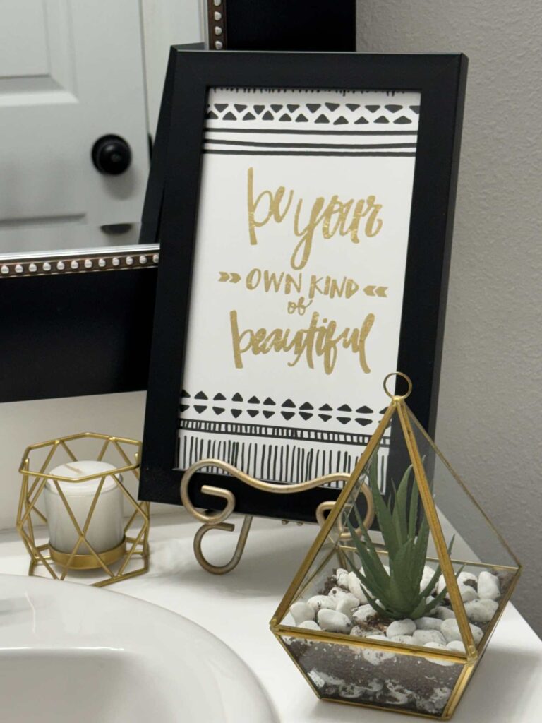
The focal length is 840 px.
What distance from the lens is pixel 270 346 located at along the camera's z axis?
0.60 metres

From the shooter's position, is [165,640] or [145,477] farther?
[145,477]

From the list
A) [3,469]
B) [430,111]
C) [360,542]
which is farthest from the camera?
[3,469]

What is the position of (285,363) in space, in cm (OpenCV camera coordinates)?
(1, 0, 60)

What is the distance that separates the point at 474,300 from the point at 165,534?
1.20 feet

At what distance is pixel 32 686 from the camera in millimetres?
515

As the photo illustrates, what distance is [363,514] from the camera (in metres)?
0.50

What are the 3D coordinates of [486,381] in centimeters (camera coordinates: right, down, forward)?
(21, 2, 82)

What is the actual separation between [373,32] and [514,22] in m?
0.12

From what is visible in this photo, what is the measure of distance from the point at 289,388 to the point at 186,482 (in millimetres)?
100

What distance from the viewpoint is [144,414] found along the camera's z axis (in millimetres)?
720

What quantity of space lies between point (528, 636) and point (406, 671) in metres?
0.12

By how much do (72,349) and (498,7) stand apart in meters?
0.47

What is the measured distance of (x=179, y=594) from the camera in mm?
590

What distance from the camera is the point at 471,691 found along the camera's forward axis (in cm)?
48

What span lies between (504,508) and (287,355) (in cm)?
37

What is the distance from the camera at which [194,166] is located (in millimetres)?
613

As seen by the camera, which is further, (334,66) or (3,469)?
(3,469)

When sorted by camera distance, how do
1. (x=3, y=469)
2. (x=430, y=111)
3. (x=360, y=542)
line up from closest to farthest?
(x=360, y=542)
(x=430, y=111)
(x=3, y=469)

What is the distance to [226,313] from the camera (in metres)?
0.61

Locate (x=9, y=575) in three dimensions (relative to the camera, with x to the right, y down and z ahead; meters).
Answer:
(-0.18, 0.15, 0.58)

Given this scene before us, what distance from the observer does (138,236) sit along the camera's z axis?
0.67 m
